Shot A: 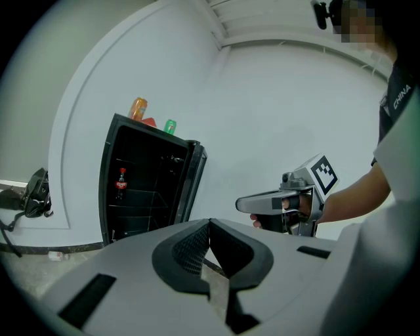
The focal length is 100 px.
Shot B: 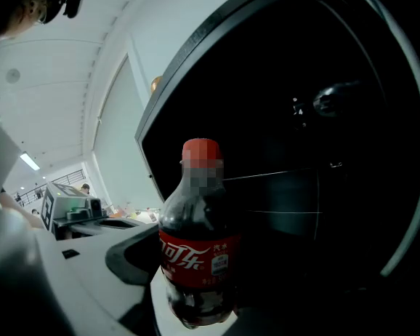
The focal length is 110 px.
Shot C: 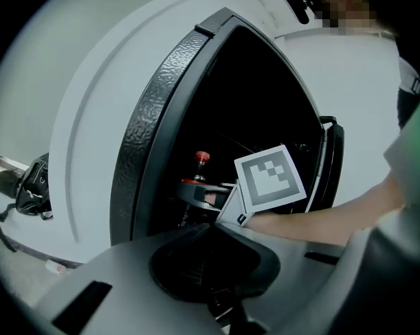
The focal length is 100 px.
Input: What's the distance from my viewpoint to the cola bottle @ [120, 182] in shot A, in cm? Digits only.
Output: 39.0
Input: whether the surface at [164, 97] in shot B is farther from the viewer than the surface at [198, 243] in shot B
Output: yes
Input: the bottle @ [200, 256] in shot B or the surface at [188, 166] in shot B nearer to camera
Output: bottle @ [200, 256] in shot B
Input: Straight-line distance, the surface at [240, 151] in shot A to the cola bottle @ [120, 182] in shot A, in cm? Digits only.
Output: 72.6
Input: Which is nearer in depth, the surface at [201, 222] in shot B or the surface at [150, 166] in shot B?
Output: surface at [201, 222] in shot B
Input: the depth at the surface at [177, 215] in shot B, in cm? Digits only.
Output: 6.4
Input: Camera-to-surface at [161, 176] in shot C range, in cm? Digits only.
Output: 7.2
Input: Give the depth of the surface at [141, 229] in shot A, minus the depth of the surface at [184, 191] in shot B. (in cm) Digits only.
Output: 60.1
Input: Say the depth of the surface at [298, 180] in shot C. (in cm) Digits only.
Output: 8.4
